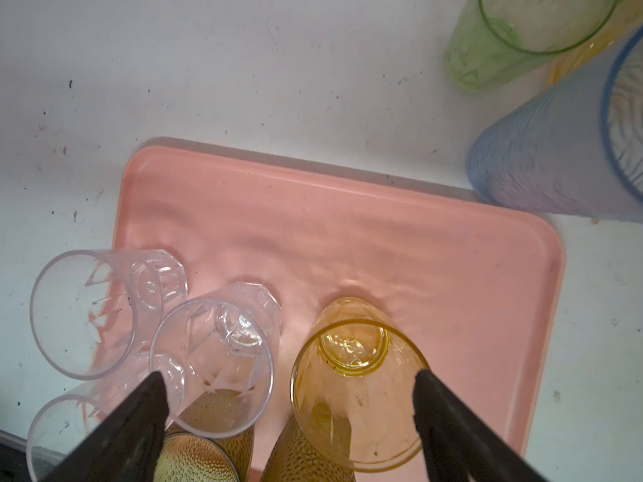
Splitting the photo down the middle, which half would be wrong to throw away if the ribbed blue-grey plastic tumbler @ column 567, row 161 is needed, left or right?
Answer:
right
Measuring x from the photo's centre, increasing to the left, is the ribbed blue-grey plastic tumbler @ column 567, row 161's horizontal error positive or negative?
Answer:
negative
